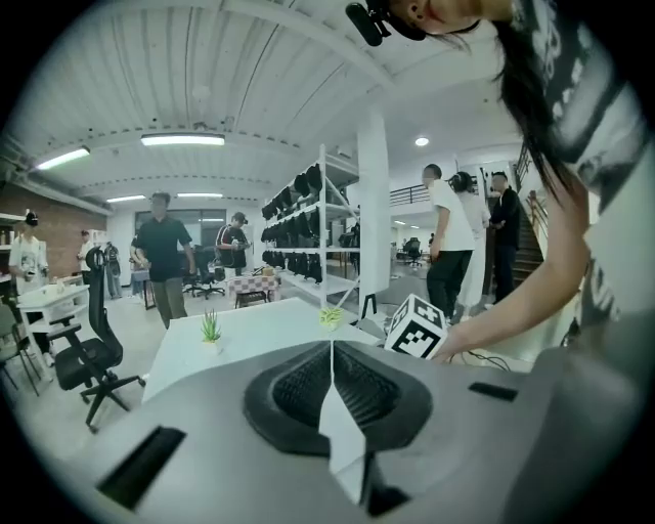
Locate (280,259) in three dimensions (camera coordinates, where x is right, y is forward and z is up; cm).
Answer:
(-69.0, 217.9, 4.3)

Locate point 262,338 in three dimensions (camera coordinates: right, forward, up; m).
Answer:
(-0.218, 0.458, -0.251)

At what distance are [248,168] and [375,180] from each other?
3172 millimetres

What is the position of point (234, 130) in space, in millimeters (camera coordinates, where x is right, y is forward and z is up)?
(-1468, 1754, 2075)

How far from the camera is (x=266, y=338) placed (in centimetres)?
45.8

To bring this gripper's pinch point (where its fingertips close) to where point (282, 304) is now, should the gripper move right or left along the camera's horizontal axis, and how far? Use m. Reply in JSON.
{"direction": "left", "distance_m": 0.243}

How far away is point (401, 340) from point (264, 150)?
306.2 cm

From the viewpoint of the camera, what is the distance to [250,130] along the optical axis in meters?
1.841

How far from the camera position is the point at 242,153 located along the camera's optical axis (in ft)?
7.959

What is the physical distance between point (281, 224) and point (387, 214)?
131.4cm

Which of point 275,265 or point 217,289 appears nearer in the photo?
point 275,265

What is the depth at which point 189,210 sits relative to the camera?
3.928m

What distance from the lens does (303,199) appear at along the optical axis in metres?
1.759

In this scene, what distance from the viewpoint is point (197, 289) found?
3.060m

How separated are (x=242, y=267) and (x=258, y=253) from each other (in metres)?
3.130

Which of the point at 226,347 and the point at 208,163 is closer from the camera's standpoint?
the point at 226,347

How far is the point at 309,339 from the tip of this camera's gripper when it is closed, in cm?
41.1

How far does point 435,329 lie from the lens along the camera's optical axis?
172 mm

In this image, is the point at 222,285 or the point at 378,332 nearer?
the point at 378,332

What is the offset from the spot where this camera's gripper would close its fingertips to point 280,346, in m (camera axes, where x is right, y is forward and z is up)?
(-0.152, 0.312, -0.201)

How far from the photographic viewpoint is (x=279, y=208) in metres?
2.123

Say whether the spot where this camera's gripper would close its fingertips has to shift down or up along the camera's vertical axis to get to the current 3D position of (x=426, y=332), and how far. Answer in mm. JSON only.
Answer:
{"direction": "down", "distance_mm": 40}

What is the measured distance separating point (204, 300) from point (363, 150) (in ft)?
12.445

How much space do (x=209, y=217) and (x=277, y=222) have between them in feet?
13.005

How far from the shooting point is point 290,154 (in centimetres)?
239.6

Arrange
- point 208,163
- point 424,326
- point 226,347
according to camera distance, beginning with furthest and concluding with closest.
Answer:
point 208,163 → point 226,347 → point 424,326

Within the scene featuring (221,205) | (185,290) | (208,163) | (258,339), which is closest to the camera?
(258,339)
